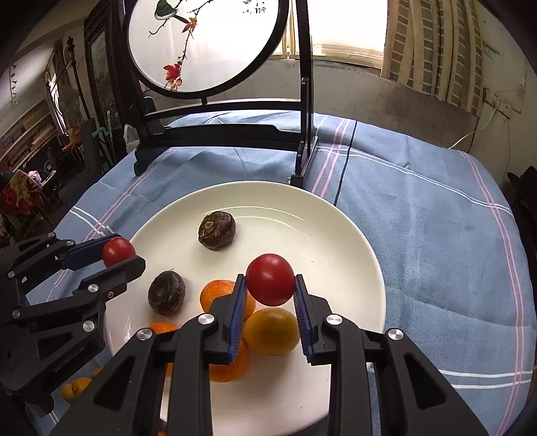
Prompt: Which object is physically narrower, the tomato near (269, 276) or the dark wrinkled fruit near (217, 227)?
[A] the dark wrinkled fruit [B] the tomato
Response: B

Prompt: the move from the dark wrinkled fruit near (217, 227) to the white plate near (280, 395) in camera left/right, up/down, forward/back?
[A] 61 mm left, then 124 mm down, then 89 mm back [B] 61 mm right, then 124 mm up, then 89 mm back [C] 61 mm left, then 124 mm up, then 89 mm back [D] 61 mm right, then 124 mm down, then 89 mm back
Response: D

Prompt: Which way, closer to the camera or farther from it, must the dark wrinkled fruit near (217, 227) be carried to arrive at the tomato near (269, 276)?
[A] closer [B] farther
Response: A

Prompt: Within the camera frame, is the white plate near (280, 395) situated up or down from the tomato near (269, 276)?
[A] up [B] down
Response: B

